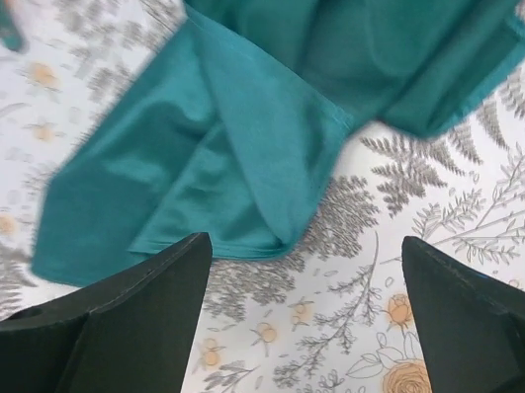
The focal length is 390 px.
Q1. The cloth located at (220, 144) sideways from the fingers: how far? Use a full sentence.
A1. The horizontal offset in the image from the tool tip to the cloth located at (220, 144) is 55 mm to the left.

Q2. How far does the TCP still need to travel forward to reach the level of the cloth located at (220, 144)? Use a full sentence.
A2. The approach-axis offset between the TCP and the cloth located at (220, 144) is 102 mm.

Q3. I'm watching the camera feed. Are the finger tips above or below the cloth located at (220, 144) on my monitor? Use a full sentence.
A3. In the frame, the finger tips are below the cloth located at (220, 144).

